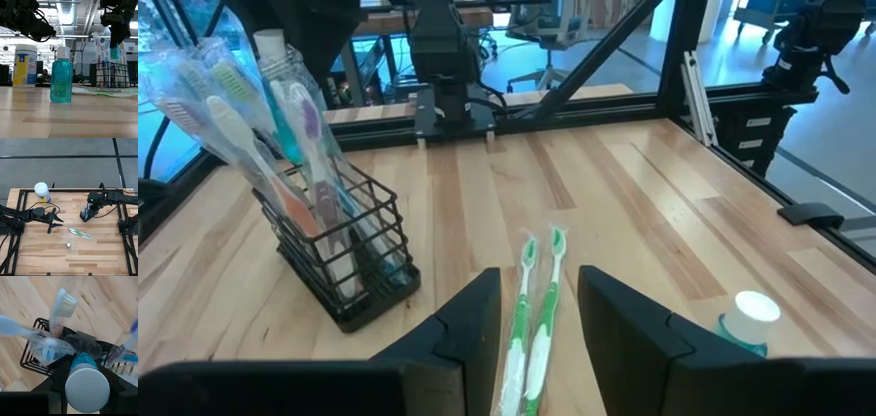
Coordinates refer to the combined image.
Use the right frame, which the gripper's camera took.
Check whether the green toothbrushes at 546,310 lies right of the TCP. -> yes
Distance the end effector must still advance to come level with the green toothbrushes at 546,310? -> 6.6 inches
